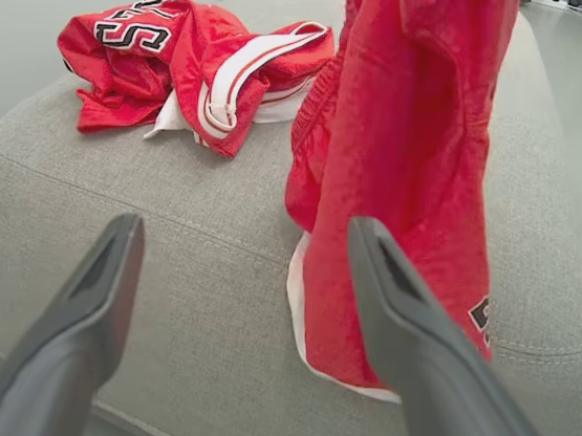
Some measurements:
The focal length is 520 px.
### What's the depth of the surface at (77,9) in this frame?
827 mm

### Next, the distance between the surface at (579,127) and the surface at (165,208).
1583 mm

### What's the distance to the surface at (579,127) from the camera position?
1611 mm

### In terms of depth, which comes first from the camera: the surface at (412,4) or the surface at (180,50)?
the surface at (412,4)

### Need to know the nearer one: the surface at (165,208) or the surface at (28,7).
the surface at (165,208)

